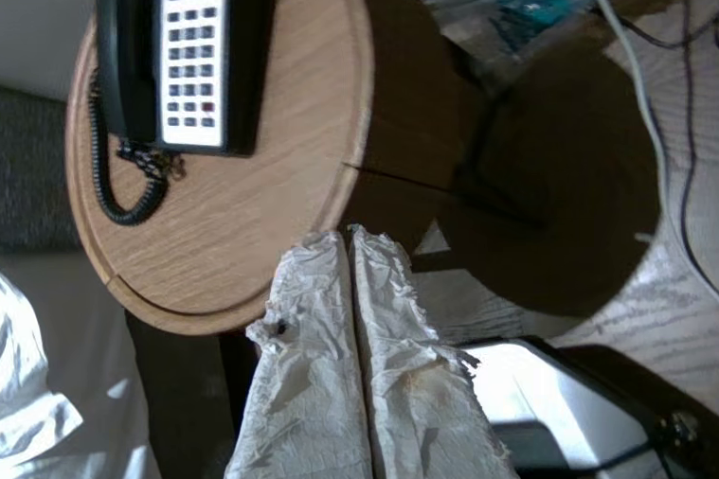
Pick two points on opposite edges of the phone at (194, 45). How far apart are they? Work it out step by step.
Physical span: about 14.5 cm
Opposite edges: (98, 40), (267, 50)
Apparent span = sqrt((267 - 98)^2 + (50 - 40)^2) = 169 px
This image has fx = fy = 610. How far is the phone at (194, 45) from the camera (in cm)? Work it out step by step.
Depth = focal length * physical span / apparent span = 610 * 14.5 / 169 = 52.3 cm
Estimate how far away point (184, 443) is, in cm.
108.1
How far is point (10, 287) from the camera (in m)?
0.869
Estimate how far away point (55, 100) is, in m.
1.001
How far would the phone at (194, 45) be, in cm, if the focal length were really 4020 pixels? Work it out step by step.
Depth = focal length * physical span / apparent span = 4020 * 14.5 / 169 = 344.9 cm
